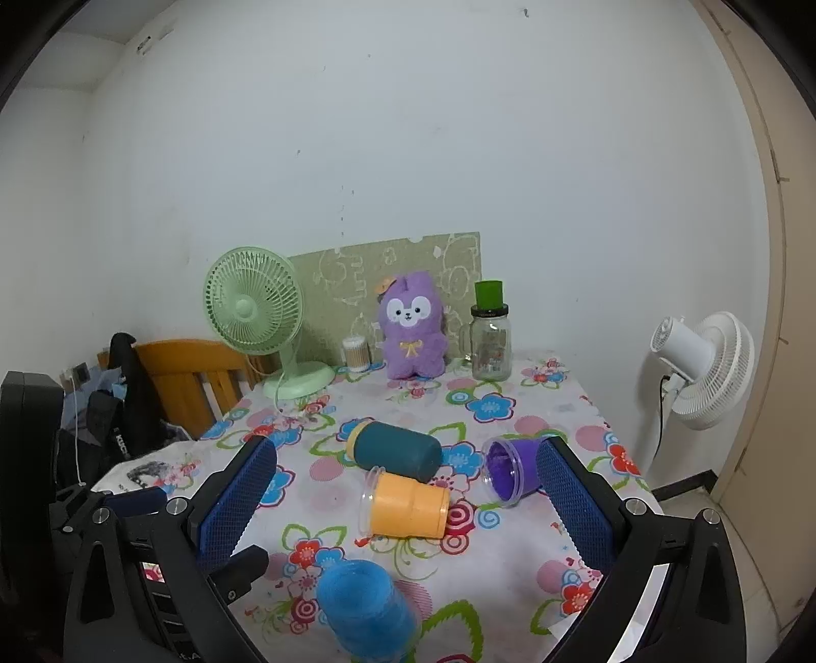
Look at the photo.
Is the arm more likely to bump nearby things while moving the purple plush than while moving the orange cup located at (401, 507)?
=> yes
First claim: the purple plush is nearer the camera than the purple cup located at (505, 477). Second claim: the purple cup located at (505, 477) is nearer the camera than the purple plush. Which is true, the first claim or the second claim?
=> the second claim
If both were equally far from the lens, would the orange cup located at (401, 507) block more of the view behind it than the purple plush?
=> no
